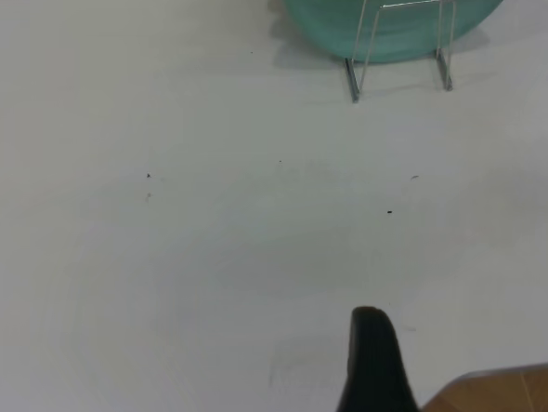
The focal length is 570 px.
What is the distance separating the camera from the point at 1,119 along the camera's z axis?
1.806 ft

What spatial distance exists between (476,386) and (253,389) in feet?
0.522

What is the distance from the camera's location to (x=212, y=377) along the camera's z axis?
0.423 meters

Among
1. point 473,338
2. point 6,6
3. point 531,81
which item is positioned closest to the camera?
point 473,338

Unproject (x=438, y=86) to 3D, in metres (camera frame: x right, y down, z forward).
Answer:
(0.149, -0.108, 0.522)

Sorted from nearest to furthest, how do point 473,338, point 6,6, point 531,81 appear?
point 473,338 < point 531,81 < point 6,6

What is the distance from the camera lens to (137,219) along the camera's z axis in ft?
1.603

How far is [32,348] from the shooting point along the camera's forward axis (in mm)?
446

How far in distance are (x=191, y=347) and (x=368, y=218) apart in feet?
0.575

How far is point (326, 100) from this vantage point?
0.527 meters

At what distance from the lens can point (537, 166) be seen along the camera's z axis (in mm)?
477

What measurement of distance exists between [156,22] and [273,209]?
0.816 ft

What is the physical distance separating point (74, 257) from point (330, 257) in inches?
8.39

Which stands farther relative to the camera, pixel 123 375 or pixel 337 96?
pixel 337 96

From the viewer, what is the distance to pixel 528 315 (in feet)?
1.386

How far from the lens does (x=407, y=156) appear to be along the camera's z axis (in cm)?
49.3

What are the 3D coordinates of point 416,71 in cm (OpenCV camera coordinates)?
(13.2, -12.5, 53.2)

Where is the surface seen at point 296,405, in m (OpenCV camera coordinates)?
(0.016, 0.144, 0.407)

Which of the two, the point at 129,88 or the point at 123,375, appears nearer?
the point at 123,375

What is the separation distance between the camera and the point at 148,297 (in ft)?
1.496

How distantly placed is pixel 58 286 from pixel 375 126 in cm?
30.3

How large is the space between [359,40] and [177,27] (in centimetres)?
20.3

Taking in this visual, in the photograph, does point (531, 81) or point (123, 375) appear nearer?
point (123, 375)
